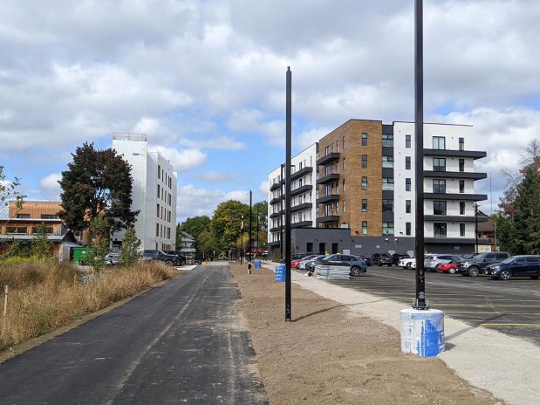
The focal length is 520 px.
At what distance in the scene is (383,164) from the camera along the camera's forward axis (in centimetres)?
6981

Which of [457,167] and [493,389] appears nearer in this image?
[493,389]

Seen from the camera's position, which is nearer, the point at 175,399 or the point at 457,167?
the point at 175,399

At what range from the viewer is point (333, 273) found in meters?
32.7

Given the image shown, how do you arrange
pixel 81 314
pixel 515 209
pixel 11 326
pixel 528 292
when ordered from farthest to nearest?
pixel 515 209, pixel 528 292, pixel 81 314, pixel 11 326

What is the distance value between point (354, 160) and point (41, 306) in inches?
2332

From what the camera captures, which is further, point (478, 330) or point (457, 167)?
point (457, 167)

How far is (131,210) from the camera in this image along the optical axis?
207 ft

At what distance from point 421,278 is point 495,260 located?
33.2 metres

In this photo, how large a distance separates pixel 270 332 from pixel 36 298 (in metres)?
7.13

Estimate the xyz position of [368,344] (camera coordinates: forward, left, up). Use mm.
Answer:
(9758, -1866, -2682)

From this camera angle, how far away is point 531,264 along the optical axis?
32697 mm

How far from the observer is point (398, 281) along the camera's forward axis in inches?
1229

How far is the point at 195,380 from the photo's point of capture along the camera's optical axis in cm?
745

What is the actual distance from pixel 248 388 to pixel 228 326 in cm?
593

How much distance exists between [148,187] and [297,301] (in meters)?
52.3

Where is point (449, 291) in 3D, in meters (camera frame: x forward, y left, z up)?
(23.27, -8.13, -4.00)

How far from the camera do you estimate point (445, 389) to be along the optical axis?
6.62m

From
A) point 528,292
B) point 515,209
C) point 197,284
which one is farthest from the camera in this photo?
point 515,209

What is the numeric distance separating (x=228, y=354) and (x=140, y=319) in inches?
221

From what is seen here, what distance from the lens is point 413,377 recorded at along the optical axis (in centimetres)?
724

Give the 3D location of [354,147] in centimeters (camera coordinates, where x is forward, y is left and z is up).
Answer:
(6886, -1130, 739)

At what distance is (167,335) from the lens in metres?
11.4
